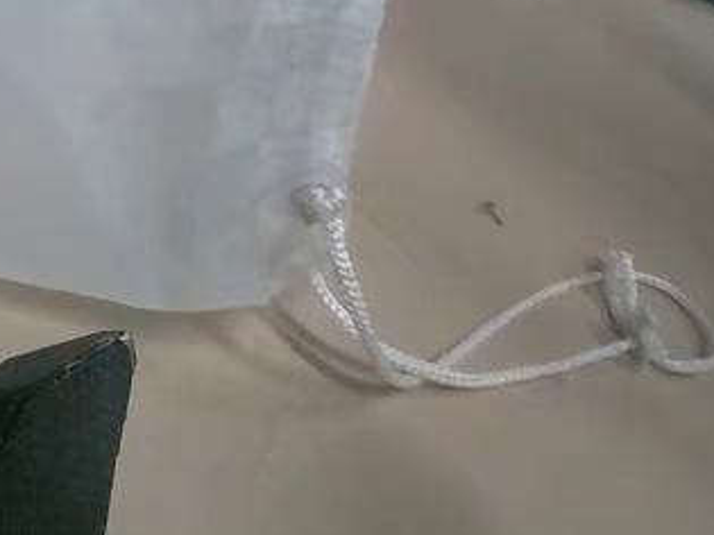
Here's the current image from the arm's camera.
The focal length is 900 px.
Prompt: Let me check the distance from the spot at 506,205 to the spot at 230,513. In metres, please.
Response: 0.11 metres

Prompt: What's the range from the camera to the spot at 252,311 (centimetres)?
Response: 16 centimetres

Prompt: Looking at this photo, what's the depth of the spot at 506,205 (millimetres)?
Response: 216 millimetres

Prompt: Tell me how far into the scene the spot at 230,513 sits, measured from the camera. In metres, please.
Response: 0.14 metres

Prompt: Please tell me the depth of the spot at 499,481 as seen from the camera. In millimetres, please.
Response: 156 millimetres

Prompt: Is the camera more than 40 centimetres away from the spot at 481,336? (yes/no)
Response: No

